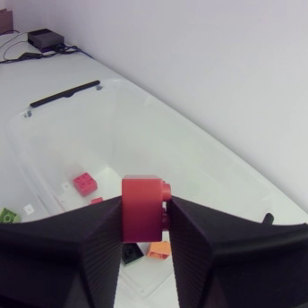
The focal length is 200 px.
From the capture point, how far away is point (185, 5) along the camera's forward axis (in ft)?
1.353

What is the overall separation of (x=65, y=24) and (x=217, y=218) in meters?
1.070

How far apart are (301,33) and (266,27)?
0.080 meters

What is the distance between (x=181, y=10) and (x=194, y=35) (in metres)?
0.080

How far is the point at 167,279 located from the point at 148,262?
0.142ft

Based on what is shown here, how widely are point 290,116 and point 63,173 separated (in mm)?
479

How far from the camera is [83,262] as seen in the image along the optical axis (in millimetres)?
41

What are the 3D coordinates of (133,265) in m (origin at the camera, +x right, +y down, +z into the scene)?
(-0.030, 0.173, 0.281)

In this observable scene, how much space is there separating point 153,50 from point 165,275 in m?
0.566

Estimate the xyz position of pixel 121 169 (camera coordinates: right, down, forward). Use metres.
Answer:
(-0.060, 0.029, 0.373)

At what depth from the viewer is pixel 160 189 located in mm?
97

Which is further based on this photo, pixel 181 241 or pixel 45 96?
pixel 45 96

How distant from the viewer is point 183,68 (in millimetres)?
516

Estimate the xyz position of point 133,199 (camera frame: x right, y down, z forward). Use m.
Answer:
(-0.010, 0.022, 0.096)

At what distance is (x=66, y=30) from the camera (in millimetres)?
791

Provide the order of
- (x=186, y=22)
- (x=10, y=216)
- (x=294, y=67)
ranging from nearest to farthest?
(x=10, y=216) → (x=294, y=67) → (x=186, y=22)

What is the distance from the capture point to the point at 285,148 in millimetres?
422

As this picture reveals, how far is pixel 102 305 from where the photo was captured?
56mm

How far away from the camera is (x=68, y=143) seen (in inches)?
11.24

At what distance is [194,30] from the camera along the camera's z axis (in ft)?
1.437

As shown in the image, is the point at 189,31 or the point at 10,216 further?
the point at 189,31

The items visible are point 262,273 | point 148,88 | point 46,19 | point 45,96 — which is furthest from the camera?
point 46,19

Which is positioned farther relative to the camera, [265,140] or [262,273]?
[265,140]
